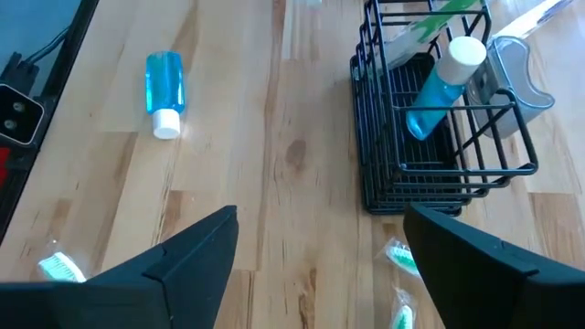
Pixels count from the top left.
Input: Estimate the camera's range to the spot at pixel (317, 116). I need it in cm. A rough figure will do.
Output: 28 cm.
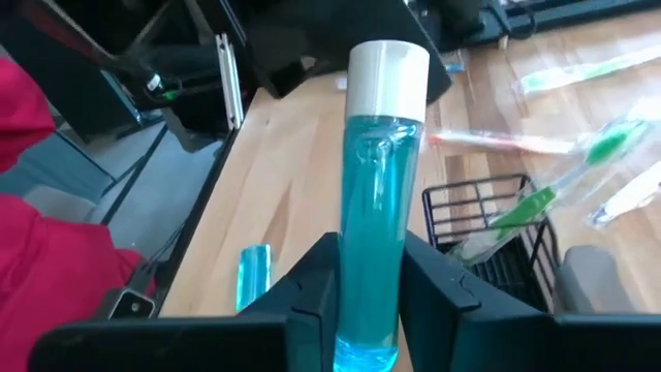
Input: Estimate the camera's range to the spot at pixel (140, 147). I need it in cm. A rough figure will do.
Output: 244 cm.
